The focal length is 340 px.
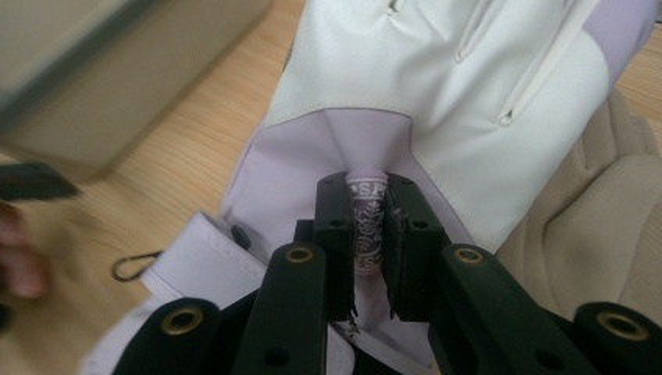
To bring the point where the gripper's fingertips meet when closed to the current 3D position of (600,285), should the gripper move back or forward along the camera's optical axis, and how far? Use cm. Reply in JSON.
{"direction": "forward", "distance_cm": 6.8}

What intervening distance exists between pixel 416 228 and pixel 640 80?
26.5 centimetres

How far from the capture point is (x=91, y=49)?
0.21m

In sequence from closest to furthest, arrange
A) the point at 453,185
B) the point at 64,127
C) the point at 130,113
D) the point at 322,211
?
the point at 322,211
the point at 453,185
the point at 64,127
the point at 130,113

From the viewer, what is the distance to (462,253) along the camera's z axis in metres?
0.07

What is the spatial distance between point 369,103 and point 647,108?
0.24 m

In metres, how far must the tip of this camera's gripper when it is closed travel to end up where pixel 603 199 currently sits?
0.17

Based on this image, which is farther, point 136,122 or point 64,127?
point 136,122

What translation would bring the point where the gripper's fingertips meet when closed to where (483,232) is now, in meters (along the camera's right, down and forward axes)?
(0.043, 0.009, 0.002)

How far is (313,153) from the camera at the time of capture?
4.42 inches

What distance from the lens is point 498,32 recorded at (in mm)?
98

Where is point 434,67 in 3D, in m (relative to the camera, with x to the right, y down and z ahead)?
(0.031, -0.035, 0.099)

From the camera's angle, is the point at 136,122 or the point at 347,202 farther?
the point at 136,122

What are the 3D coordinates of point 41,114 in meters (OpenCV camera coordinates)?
(-0.173, -0.043, 0.202)

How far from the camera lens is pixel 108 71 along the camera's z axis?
0.22 metres

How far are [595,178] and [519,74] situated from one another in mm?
127

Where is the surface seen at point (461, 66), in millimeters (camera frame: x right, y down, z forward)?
(40, -37, 104)

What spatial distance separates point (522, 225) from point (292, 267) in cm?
17.4

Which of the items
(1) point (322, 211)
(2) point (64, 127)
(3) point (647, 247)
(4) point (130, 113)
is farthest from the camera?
(4) point (130, 113)

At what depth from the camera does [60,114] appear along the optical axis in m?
0.21

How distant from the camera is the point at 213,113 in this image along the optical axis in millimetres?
278

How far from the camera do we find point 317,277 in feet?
0.21

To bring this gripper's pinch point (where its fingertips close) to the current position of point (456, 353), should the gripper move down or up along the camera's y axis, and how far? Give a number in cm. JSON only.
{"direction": "down", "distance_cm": 2.6}

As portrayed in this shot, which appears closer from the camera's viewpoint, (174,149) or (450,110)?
(450,110)

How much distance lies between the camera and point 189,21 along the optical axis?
0.841 feet

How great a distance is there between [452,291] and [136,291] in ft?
0.73

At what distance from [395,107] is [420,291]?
0.05 m
